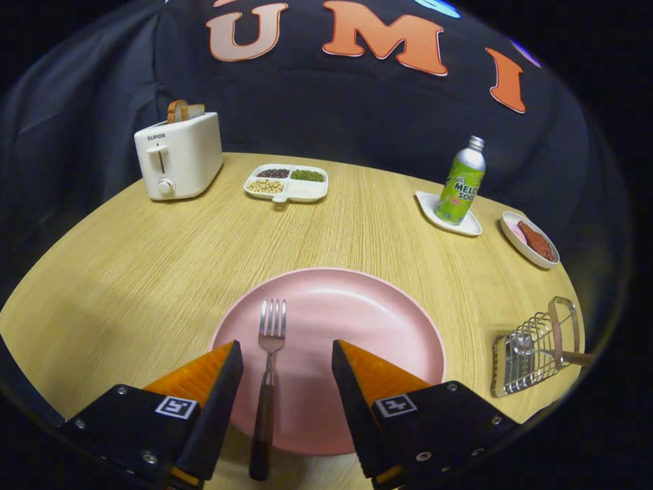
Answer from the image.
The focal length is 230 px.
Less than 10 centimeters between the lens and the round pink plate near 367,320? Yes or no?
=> No.
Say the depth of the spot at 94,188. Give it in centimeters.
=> About 51.1 centimeters.
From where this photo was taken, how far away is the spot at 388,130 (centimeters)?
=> About 57.0 centimeters.
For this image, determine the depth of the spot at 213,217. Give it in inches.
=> About 13.2 inches.
